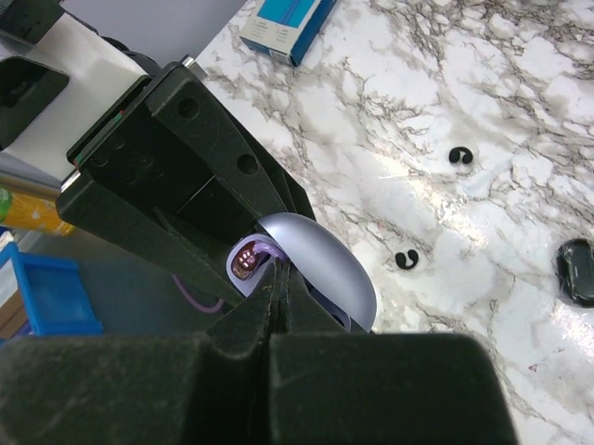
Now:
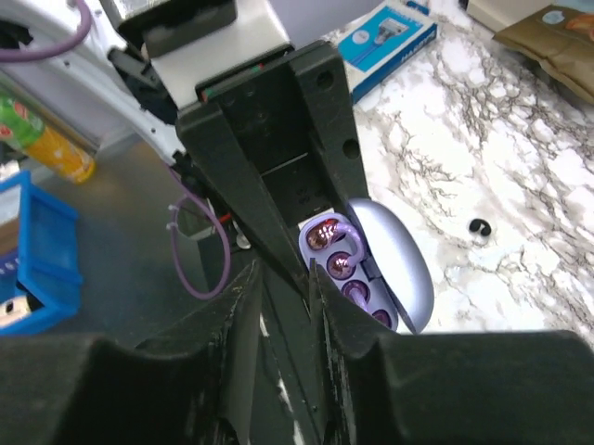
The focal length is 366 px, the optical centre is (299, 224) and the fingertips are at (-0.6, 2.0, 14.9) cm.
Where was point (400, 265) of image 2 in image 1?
[327, 271]
